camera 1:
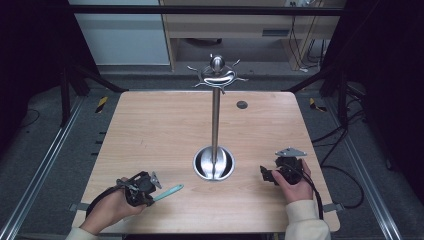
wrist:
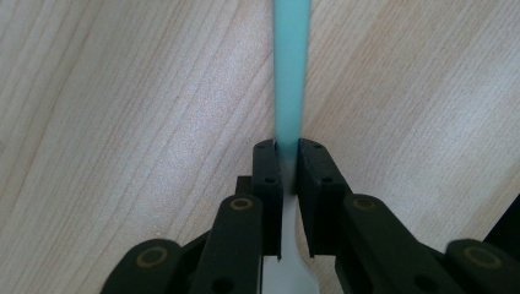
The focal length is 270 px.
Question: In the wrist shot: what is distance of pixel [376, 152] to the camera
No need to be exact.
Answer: Approximately 4 in.

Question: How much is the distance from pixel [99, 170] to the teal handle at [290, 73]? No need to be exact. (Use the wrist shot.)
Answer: Approximately 4 in.

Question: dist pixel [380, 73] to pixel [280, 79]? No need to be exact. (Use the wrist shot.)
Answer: Approximately 2 in.

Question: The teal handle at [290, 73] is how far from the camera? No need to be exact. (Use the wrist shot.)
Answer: Approximately 3 in.

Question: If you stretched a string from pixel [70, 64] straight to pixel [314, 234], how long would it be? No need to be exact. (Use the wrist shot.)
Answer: Approximately 5 in.

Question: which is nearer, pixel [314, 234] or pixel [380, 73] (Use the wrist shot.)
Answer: Pixel [314, 234].

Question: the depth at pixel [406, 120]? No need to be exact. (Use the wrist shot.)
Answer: Approximately 4 in.

